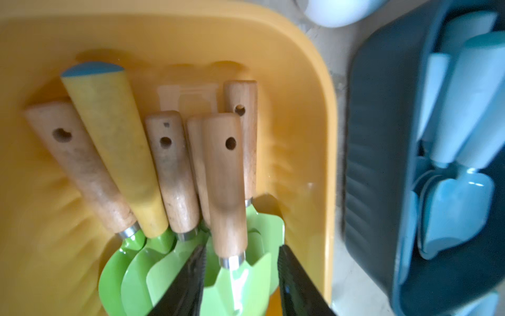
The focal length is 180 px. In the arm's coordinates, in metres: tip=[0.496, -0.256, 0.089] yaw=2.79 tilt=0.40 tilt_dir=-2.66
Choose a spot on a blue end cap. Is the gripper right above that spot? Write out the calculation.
Blue end cap: pixel (88, 68)
Where the gripper would land: (245, 248)
Gap right in the image: about -0.070 m
Gap up in the image: about 0.088 m
Image right, in the arm's axes = (cos(yaw), sin(yaw)) = (cos(2.79), sin(2.79)) = (-0.939, 0.344)
Image up, in the arm's axes = (-sin(yaw), cos(yaw)) = (-0.344, -0.939)
Move = gap right * image right + gap up * image up = -0.070 * (-0.939, 0.344) + 0.088 * (-0.344, -0.939) = (0.035, -0.107) m
Goal = tip + move = (0.496, -0.256) + (0.035, -0.107) = (0.531, -0.363) m
Distance to move = sqrt(0.035^2 + (-0.107)^2) = 0.113 m
Lined up (within 0.02 m)? 0.113 >= 0.02, so no
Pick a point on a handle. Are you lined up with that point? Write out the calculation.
Handle: pixel (53, 119)
Where the gripper would land: (245, 248)
Gap right in the image: about -0.089 m
Gap up in the image: about 0.068 m
Image right, in the arm's axes = (cos(yaw), sin(yaw)) = (cos(2.79), sin(2.79)) = (-0.939, 0.344)
Image up, in the arm's axes = (-sin(yaw), cos(yaw)) = (-0.344, -0.939)
Move = gap right * image right + gap up * image up = -0.089 * (-0.939, 0.344) + 0.068 * (-0.344, -0.939) = (0.060, -0.094) m
Goal = tip + move = (0.496, -0.256) + (0.060, -0.094) = (0.556, -0.350) m
Distance to move = sqrt(0.060^2 + (-0.094)^2) = 0.112 m
Lined up (within 0.02 m)? 0.112 >= 0.02, so no
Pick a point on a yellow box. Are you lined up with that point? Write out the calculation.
Yellow box: pixel (41, 29)
Where the gripper would land: (245, 248)
Gap right in the image: about -0.075 m
Gap up in the image: about 0.096 m
Image right, in the arm's axes = (cos(yaw), sin(yaw)) = (cos(2.79), sin(2.79)) = (-0.939, 0.344)
Image up, in the arm's axes = (-sin(yaw), cos(yaw)) = (-0.344, -0.939)
Move = gap right * image right + gap up * image up = -0.075 * (-0.939, 0.344) + 0.096 * (-0.344, -0.939) = (0.037, -0.116) m
Goal = tip + move = (0.496, -0.256) + (0.037, -0.116) = (0.533, -0.372) m
Distance to move = sqrt(0.037^2 + (-0.116)^2) = 0.122 m
Lined up (within 0.02 m)? 0.122 >= 0.02, so no
